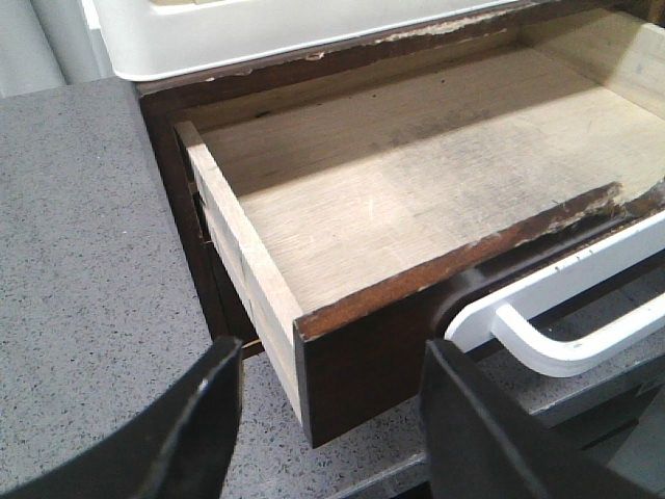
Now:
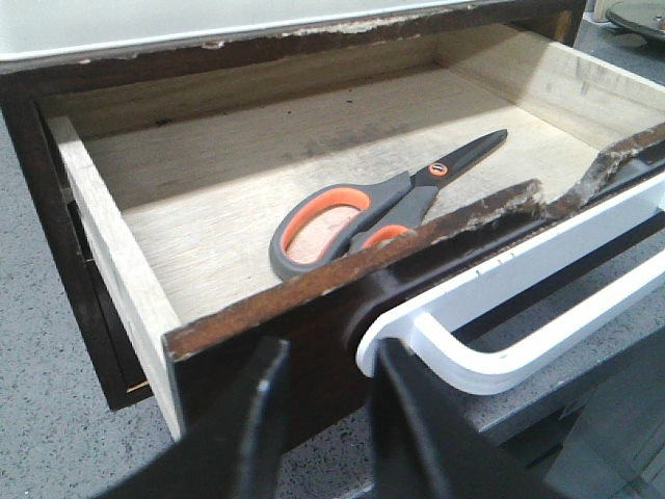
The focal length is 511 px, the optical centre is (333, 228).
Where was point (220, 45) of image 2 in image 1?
[321, 56]
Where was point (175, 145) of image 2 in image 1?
[273, 136]
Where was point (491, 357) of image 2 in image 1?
[566, 345]
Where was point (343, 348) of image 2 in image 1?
[432, 332]
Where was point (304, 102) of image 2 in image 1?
[389, 90]
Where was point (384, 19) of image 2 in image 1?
[472, 17]
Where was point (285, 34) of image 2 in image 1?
[378, 41]
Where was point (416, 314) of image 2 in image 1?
[498, 305]
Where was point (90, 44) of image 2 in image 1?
[214, 62]
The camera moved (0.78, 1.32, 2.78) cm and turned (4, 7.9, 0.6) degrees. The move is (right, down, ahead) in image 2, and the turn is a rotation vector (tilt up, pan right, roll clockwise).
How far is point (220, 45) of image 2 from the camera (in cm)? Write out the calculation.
Match in image 1: (321, 56)
Lens distortion: small
Corrected for the turn = (321, 56) rotated by (-4, -7.9, -0.6) degrees = (249, 93)
Shift in y = 93 - 45 = 48 px
Pixels from centre = 93 - 228 = -135 px
Depth = (focal length * move down - pixels from centre * move ahead) / shift = (511 * 1.32 - (-135) * 2.78) / 48 = (674.52 - (-375.3)) / 48 = 1049.82 / 48 = 21.9 cm
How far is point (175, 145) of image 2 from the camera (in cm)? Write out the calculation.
Match in image 1: (273, 136)
Lens distortion: small
Corrected for the turn = (273, 136) rotated by (-4, -7.9, -0.6) degrees = (200, 172)
Shift in y = 172 - 145 = 27 px
Pixels from centre = 172 - 228 = -56 px
Depth = (focal length * move down - pixels from centre * move ahead) / shift = (511 * 1.32 - (-56) * 2.78) / 27 = (674.52 - (-155.68)) / 27 = 830.2 / 27 = 30.7 cm
